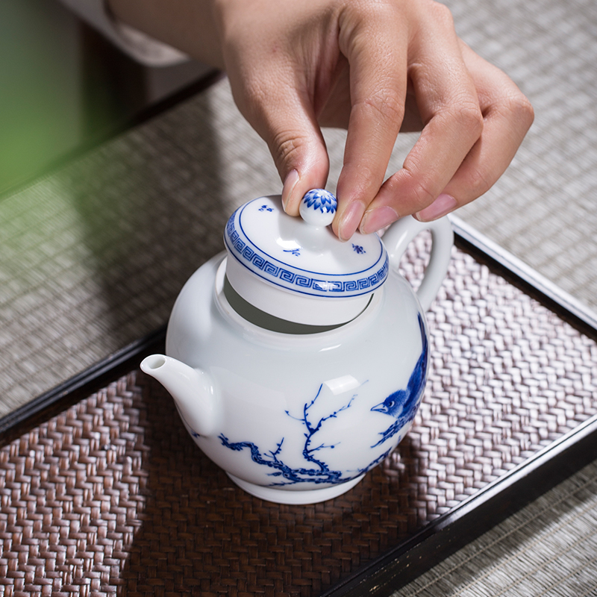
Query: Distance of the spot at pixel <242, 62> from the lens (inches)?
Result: 17.1
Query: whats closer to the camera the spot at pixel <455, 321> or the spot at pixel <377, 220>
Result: spot at pixel <377, 220>
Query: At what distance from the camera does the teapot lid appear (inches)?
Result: 13.9
